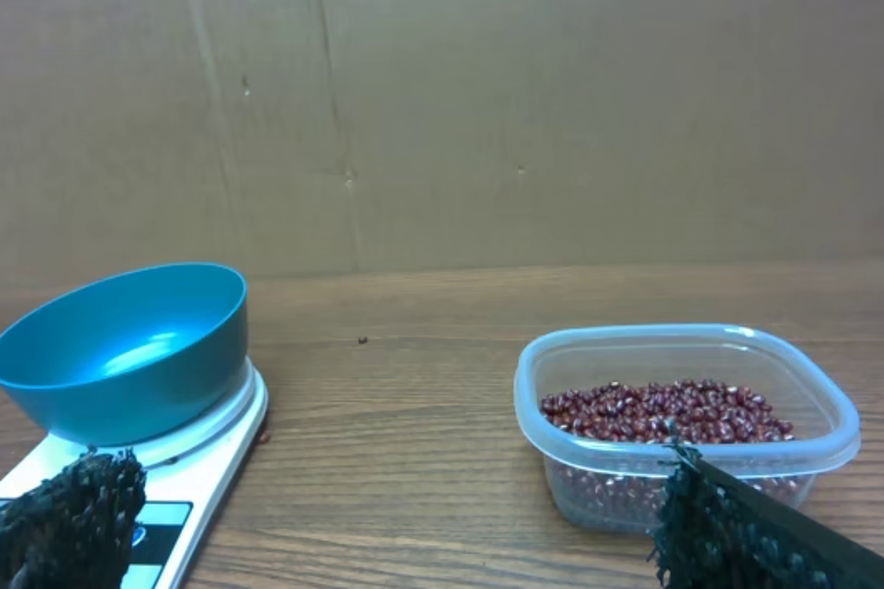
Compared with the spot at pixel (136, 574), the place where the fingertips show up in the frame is higher.
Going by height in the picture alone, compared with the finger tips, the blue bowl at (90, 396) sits higher.
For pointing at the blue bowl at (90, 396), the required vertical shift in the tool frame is down.
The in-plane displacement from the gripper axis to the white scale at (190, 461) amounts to 14.1 centimeters to the left and 17.6 centimeters down.
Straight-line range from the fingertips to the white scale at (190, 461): 29.9 centimeters.
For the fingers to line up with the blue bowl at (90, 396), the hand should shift 17.9 centimeters to the left.
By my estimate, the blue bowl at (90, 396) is 30.3 centimeters from the camera.
